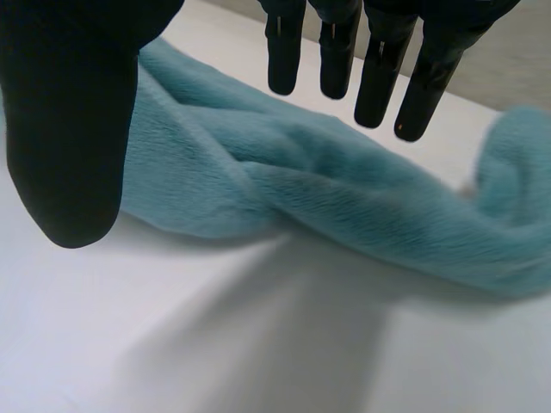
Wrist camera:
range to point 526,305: 0.316 m
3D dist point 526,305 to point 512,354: 0.054 m
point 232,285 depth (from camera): 0.286 m
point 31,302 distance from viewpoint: 0.255 m
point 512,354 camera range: 0.288 m
